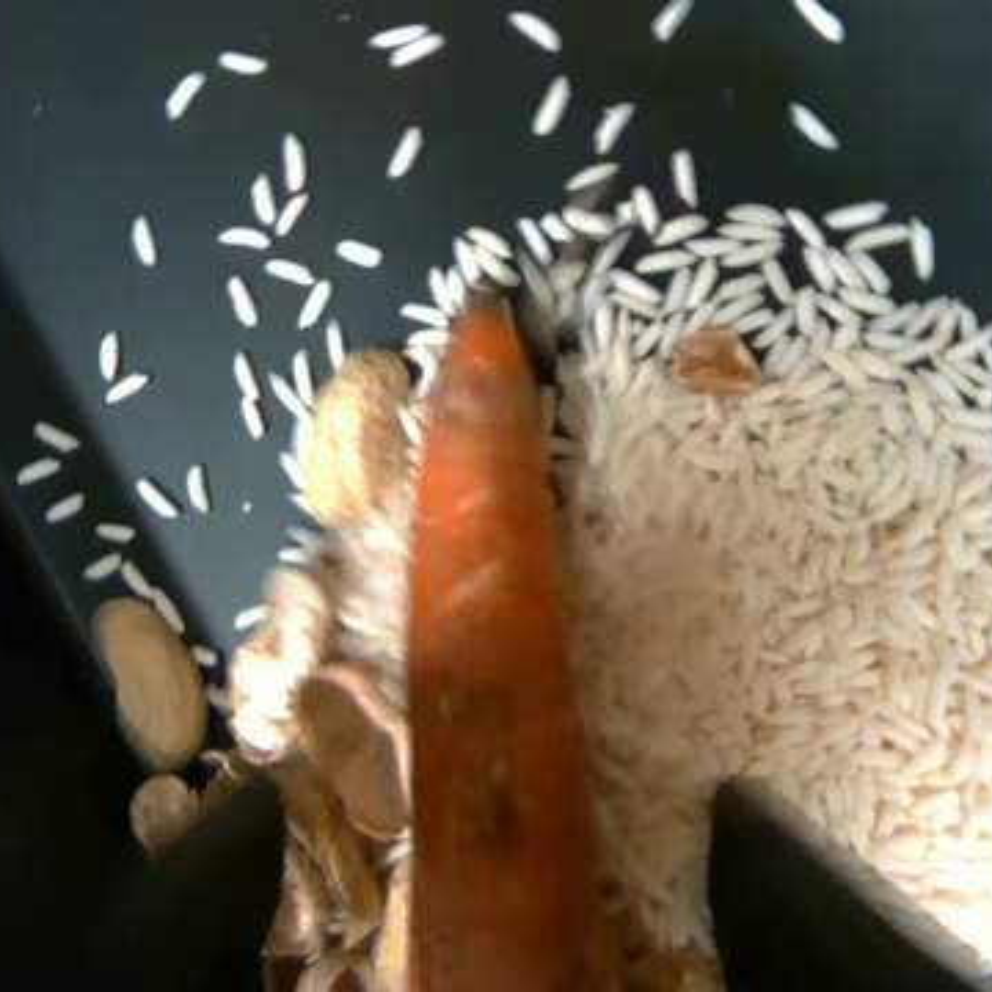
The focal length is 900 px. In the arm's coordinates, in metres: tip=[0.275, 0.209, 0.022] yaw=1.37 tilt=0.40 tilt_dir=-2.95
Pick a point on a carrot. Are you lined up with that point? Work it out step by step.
Carrot: at (486, 508)
Where the gripper would land: (520, 733)
Error right in the image ≈ -0.002 m
Error up in the image ≈ 0.032 m
Image right, in the arm's axes = (cos(yaw), sin(yaw)) = (cos(1.37), sin(1.37)) = (0.199, 0.980)
Image up, in the arm's axes = (-sin(yaw), cos(yaw)) = (-0.980, 0.199)
Move = error right × image right + error up × image up = -0.002 × (0.199, 0.980) + 0.032 × (-0.980, 0.199) = (-0.032, 0.004) m
New position = tip + move = (0.275, 0.209) + (-0.032, 0.004) = (0.243, 0.213) m
Distance to move = √((-0.032)² + 0.004²) = 0.032 m
Lined up (within 0.02 m)? 0.032 ≥ 0.02, so no
